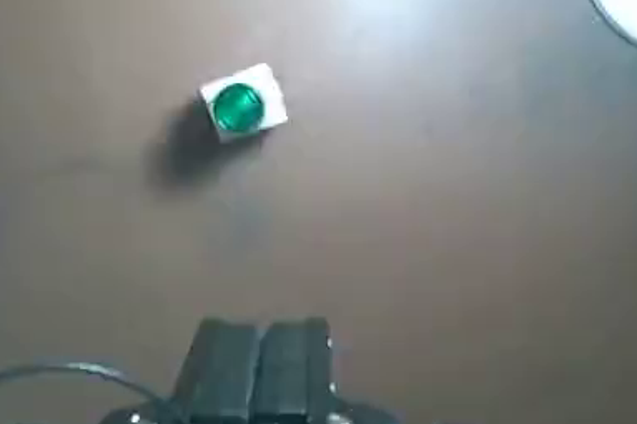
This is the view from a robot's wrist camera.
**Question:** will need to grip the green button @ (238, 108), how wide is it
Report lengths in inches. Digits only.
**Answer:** 1

